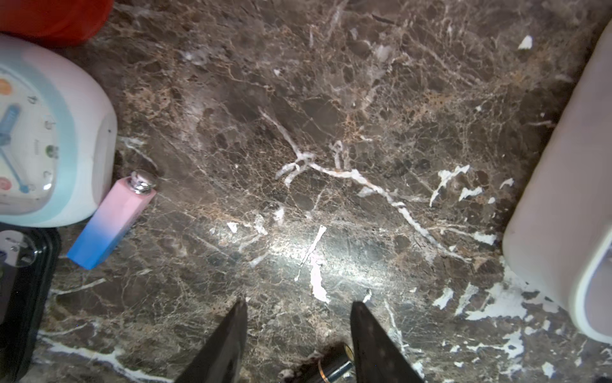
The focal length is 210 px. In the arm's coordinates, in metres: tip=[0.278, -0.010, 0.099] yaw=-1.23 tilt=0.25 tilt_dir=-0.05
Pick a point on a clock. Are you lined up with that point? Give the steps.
Clock: at (65, 132)
Spot straight below the gripper: (289, 227)
Offset right in the image: about -0.127 m
Offset up in the image: about 0.074 m
Image right, in the arm's axes = (cos(yaw), sin(yaw)) = (cos(-1.23), sin(-1.23)) = (0.334, -0.942)
Image up, in the arm's axes = (-sin(yaw), cos(yaw)) = (0.942, 0.334)
Move = offset right * image right + offset up * image up = -0.127 * (0.334, -0.942) + 0.074 * (0.942, 0.334) = (0.027, 0.144) m
Target = tip + move = (0.278, -0.010) + (0.027, 0.144) = (0.305, 0.134) m
Distance to move = sqrt(0.027^2 + 0.144^2) = 0.147 m
Lined up (within 0.02 m)? 0.147 >= 0.02, so no
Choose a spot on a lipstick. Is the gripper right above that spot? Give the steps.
Lipstick: at (327, 364)
Spot straight below the gripper: (289, 227)
Offset right in the image: about 0.038 m
Offset up in the image: about -0.140 m
Image right, in the arm's axes = (cos(yaw), sin(yaw)) = (cos(-1.23), sin(-1.23)) = (0.334, -0.942)
Image up, in the arm's axes = (-sin(yaw), cos(yaw)) = (0.942, 0.334)
Move = offset right * image right + offset up * image up = 0.038 * (0.334, -0.942) + (-0.140) * (0.942, 0.334) = (-0.119, -0.083) m
Target = tip + move = (0.278, -0.010) + (-0.119, -0.083) = (0.159, -0.093) m
Distance to move = sqrt((-0.119)^2 + (-0.083)^2) = 0.145 m
Lined up (within 0.02 m)? 0.145 >= 0.02, so no
